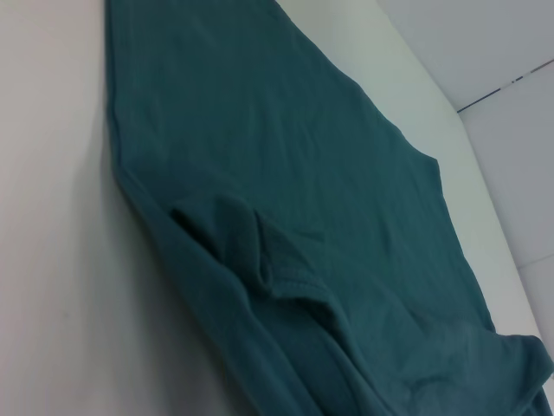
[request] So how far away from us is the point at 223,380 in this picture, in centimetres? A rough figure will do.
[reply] Around 23 centimetres
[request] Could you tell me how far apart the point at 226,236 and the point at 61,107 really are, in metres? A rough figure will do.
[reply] Around 0.09 metres
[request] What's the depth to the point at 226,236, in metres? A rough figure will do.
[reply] Around 0.25 metres
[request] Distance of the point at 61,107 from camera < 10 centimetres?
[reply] Nope
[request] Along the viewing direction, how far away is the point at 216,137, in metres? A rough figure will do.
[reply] Around 0.31 metres
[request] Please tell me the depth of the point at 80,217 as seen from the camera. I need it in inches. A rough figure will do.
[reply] Around 8 inches
